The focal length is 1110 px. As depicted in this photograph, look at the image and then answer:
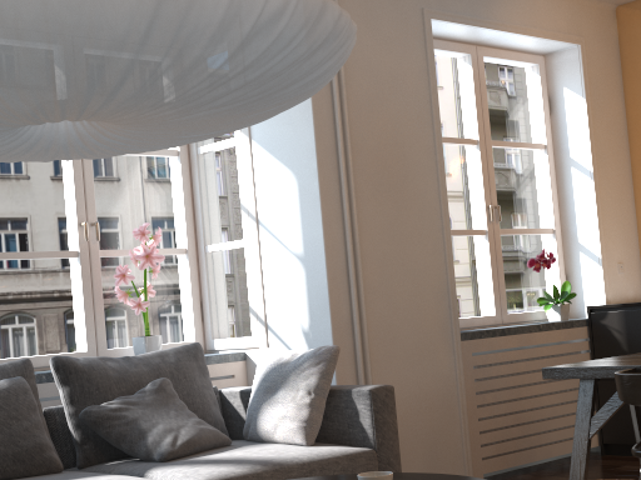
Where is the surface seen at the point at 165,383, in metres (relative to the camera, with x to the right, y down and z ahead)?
(-0.67, 0.62, 4.76)

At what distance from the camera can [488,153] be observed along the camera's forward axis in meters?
6.68

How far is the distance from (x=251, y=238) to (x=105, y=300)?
48.7 metres

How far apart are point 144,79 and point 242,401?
3.05m

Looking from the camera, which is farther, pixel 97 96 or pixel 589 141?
pixel 589 141

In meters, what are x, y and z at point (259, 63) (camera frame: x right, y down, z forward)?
(-0.13, -0.38, 2.38)

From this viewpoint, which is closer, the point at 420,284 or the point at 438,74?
the point at 420,284

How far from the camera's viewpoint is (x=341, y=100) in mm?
5477

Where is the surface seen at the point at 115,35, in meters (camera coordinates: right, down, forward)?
(-0.39, -0.39, 2.10)

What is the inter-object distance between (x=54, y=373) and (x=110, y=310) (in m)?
49.5

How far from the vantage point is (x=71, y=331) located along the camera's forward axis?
5262cm

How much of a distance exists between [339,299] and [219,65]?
3089 mm

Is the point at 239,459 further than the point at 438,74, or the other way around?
the point at 438,74

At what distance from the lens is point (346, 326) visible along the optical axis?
5326mm

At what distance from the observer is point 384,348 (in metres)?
5.50

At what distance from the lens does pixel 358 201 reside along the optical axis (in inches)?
216

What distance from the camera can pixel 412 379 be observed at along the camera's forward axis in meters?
5.62

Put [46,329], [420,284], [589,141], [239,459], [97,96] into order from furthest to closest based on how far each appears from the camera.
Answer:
1. [46,329]
2. [589,141]
3. [420,284]
4. [239,459]
5. [97,96]

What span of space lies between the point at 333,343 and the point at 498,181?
4875cm

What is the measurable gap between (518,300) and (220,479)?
49.5m

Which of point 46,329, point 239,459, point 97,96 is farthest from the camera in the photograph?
point 46,329

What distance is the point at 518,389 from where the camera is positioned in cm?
623

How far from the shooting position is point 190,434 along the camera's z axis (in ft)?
14.6
